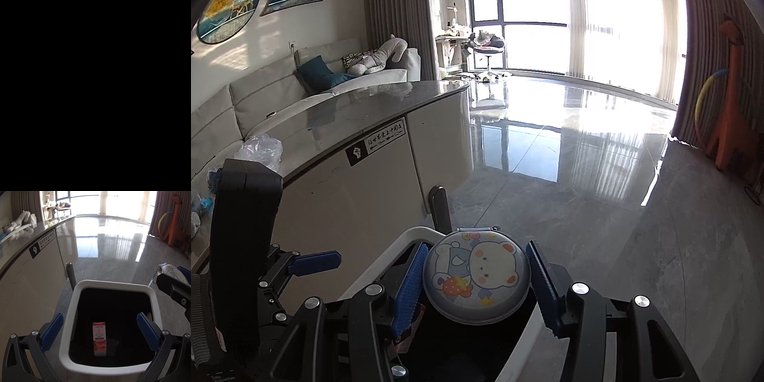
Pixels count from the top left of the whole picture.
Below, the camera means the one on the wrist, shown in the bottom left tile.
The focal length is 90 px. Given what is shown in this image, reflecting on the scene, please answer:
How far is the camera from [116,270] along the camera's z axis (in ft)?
2.25

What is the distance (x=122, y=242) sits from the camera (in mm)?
1071

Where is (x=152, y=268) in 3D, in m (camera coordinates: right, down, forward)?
(0.537, -0.180, 0.729)

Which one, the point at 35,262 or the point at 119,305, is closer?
the point at 35,262

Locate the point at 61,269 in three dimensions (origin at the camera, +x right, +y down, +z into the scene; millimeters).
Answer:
(-130, -66, 323)

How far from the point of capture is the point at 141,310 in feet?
0.81

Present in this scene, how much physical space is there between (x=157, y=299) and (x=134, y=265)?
37.0 cm

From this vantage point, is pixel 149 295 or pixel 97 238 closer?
pixel 149 295

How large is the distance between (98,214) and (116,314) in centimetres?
366.7

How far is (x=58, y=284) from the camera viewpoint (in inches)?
12.30

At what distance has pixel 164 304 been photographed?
48.5cm

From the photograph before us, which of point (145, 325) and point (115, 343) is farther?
point (115, 343)

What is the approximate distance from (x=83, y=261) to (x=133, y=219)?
336.0 cm

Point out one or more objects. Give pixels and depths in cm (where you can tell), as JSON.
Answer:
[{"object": "pink rose-print carton", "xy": [100, 338]}, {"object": "curved grey-topped counter", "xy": [26, 279], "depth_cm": 15.0}, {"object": "dark upright handle", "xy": [72, 274], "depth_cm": 41.7}, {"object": "white-rimmed trash bin", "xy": [114, 285], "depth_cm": 21.6}, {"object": "pouch", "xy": [171, 272], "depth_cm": 7.3}, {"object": "orange giraffe toy", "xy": [174, 225]}]

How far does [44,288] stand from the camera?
0.23 metres

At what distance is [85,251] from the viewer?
35.02 inches

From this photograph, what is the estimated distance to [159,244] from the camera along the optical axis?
122.0cm

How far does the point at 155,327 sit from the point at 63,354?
0.497 ft
